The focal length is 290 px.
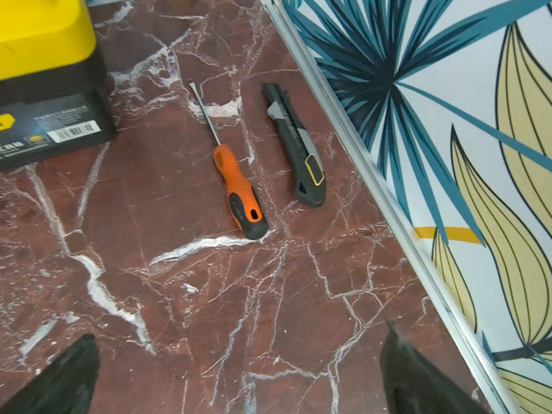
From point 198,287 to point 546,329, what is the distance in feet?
1.097

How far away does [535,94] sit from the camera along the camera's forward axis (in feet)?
0.806

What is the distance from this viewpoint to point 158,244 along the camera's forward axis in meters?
0.277

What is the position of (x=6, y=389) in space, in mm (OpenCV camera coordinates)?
(-222, 140, 217)

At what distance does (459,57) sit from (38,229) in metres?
0.428

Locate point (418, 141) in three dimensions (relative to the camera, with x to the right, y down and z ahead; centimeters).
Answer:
(16.3, -7.2, 35.1)

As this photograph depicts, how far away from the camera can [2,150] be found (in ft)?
0.731

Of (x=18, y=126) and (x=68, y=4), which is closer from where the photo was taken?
(x=68, y=4)

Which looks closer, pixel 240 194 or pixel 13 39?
pixel 13 39

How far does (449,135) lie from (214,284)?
28.1 cm

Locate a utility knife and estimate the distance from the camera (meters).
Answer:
(298, 145), 0.330 meters

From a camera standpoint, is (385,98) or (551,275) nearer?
(551,275)

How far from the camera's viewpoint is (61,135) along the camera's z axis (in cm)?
24.2

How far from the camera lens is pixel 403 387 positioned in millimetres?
93

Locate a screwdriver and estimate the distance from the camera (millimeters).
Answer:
(234,182), 289 millimeters

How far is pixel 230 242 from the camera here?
0.972ft

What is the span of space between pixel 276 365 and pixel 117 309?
0.509 ft

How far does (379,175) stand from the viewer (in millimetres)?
414

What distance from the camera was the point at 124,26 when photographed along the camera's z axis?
0.334 meters
